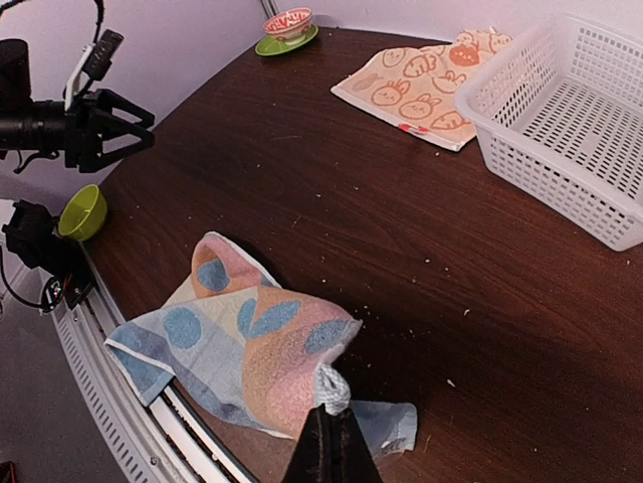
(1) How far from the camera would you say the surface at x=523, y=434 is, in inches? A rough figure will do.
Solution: It's about 9 inches away.
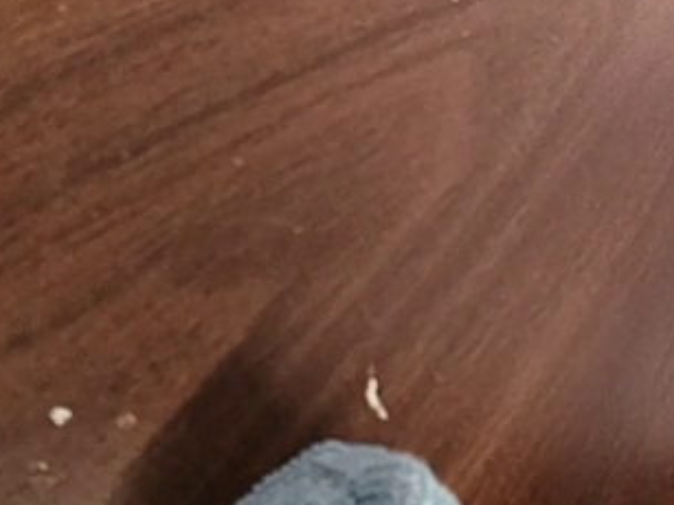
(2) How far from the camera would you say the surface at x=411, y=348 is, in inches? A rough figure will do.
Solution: It's about 5 inches away.
